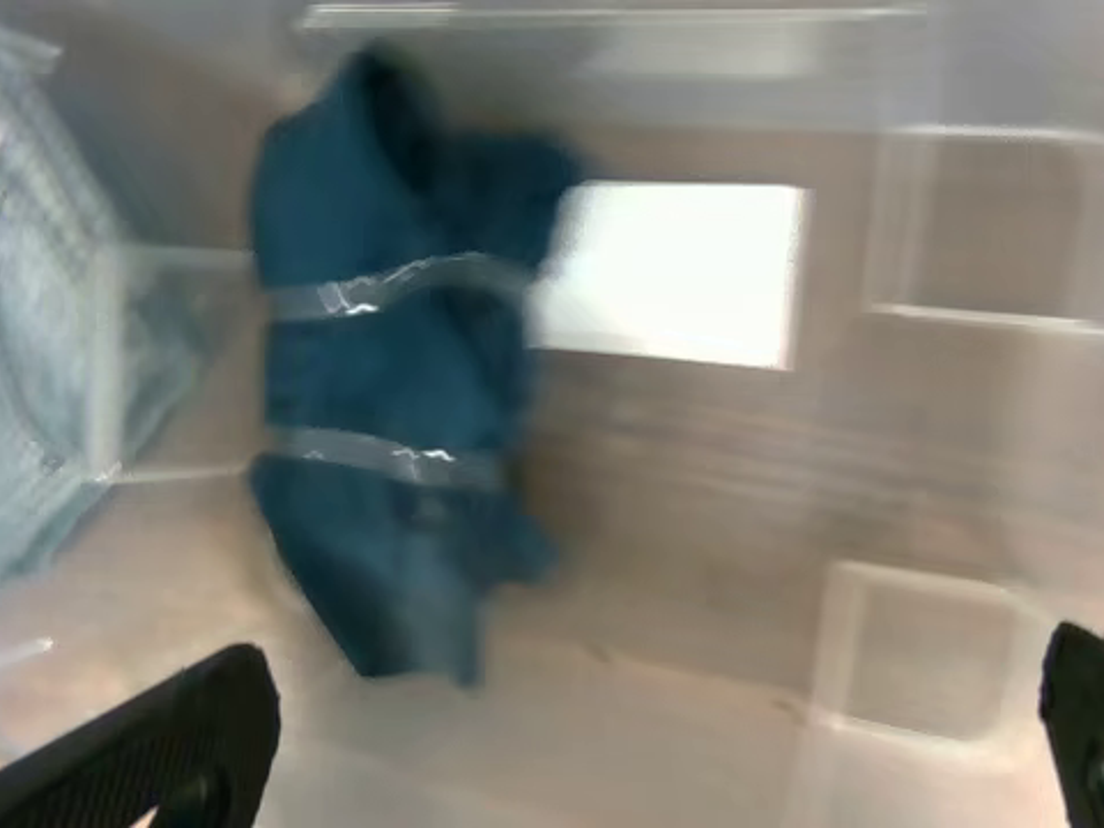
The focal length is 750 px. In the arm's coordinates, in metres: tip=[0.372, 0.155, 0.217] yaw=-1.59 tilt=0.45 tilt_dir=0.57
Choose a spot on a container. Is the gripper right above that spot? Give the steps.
Container: pixel (1043, 440)
Going straight down, the gripper lands at: (766, 463)
Error right in the picture ≈ 0.105 m
Error up in the picture ≈ 0.013 m
Picture right, in the arm's axes = (cos(yaw), sin(yaw)) = (cos(-1.59), sin(-1.59)) = (-0.019, -1.000)
Picture up, in the arm's axes = (-sin(yaw), cos(yaw)) = (1.000, -0.019)
Move = error right × picture right + error up × picture up = 0.105 × (-0.019, -1.000) + 0.013 × (1.000, -0.019) = (0.011, -0.105) m
Goal = tip + move = (0.372, 0.155) + (0.011, -0.105) = (0.383, 0.050) m
Length of the move = √(0.011² + (-0.105)²) = 0.106 m
Lined up (within 0.02 m)? 0.106 ≥ 0.02, so no
